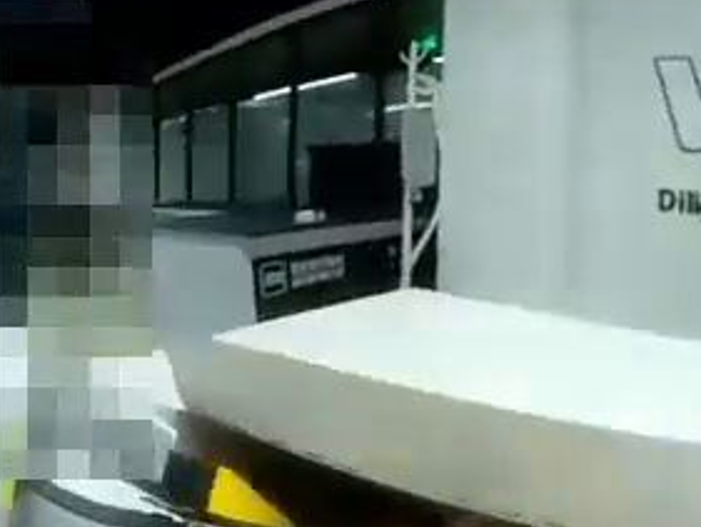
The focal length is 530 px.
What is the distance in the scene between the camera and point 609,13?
2.106 meters

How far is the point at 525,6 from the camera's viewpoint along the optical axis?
2.198m

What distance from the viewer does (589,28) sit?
2.191m

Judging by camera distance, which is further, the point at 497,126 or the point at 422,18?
the point at 422,18

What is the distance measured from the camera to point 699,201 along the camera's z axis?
195.1 cm

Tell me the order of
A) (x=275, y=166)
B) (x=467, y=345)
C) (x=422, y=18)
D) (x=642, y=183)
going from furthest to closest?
(x=275, y=166) → (x=422, y=18) → (x=642, y=183) → (x=467, y=345)

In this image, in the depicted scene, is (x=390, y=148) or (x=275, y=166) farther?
(x=275, y=166)

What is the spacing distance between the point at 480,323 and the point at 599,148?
72.73 inches

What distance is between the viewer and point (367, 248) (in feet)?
8.474

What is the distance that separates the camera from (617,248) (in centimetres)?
226.8

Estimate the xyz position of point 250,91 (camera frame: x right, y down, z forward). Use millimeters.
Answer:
(-960, -1573, 4652)

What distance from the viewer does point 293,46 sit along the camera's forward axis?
424.0 centimetres

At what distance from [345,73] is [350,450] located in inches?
157.74

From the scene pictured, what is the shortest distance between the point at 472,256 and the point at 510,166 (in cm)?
48.9

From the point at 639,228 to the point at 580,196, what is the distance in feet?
1.079

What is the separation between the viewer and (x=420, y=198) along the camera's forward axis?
101.23 inches

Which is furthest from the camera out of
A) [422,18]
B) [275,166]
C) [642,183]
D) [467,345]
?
[275,166]

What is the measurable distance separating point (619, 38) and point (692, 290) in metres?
1.243

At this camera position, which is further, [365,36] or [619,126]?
[365,36]

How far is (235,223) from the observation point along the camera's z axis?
2.669 metres

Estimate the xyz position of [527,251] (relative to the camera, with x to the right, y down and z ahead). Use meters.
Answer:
(0.821, -0.062, 2.371)

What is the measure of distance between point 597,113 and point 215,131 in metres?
3.619

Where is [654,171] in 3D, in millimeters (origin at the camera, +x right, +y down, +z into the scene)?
(1356, -444, 2088)
